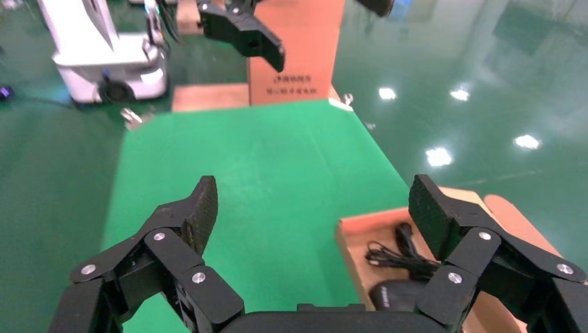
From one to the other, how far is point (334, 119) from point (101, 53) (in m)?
1.772

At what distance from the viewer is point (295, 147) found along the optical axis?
2.354 ft

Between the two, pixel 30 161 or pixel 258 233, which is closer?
pixel 258 233

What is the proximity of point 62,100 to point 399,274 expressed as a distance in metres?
2.366

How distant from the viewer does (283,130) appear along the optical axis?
76.1 cm

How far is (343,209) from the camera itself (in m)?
0.595

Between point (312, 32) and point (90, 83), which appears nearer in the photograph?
point (312, 32)

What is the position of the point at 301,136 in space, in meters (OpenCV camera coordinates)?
(0.013, -0.083, 0.751)

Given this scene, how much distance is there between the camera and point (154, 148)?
68.0 cm

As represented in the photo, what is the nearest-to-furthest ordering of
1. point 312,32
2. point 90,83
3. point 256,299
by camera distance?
point 256,299
point 312,32
point 90,83

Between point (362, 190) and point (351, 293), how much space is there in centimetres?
22.9

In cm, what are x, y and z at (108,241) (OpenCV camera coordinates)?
(-31.6, 12.0, 50.6)

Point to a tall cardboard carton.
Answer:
[295, 48]

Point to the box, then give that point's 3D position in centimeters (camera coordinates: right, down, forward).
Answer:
(351, 240), at (9.6, 12.3, 52.9)

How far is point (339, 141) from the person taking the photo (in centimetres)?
74.6

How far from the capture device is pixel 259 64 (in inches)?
54.59

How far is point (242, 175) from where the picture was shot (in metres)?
0.641

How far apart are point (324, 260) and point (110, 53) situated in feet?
6.646

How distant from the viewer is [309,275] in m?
0.488
